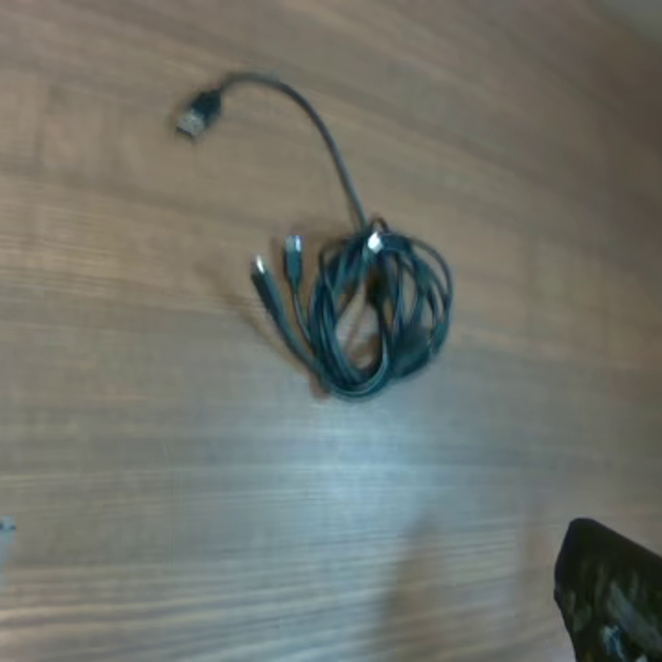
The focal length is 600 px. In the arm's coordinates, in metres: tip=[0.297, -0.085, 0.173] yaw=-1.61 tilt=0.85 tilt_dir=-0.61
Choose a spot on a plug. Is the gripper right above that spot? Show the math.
Plug: at (203, 109)
Spot straight below the gripper: (42, 495)
Offset right in the picture ≈ 0.062 m
Offset up in the picture ≈ 0.203 m
Picture right, in the arm's axes = (cos(yaw), sin(yaw)) = (cos(-1.61), sin(-1.61)) = (-0.039, -0.999)
Picture up, in the arm's axes = (-sin(yaw), cos(yaw)) = (0.999, -0.039)
Move = offset right · picture right + offset up · picture up = 0.062 · (-0.039, -0.999) + 0.203 · (0.999, -0.039) = (0.200, -0.070) m
Goal = tip + move = (0.297, -0.085) + (0.200, -0.070) = (0.497, -0.155) m
Distance to move = √(0.200² + (-0.070)²) = 0.212 m
Lined up (within 0.02 m)? 0.212 ≥ 0.02, so no
